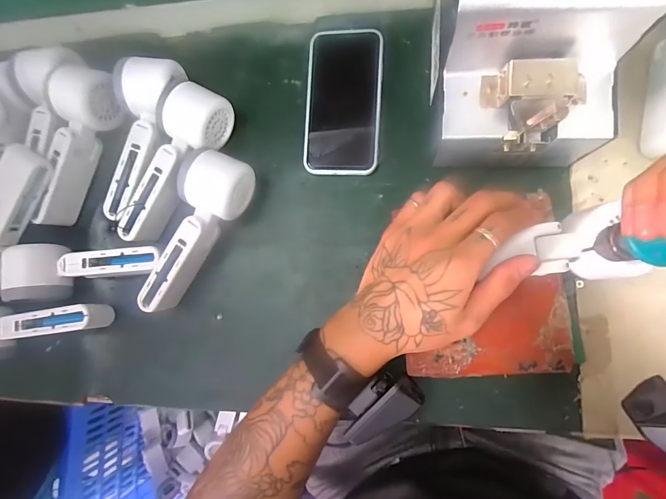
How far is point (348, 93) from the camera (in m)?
0.375
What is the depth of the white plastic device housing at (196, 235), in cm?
36.9
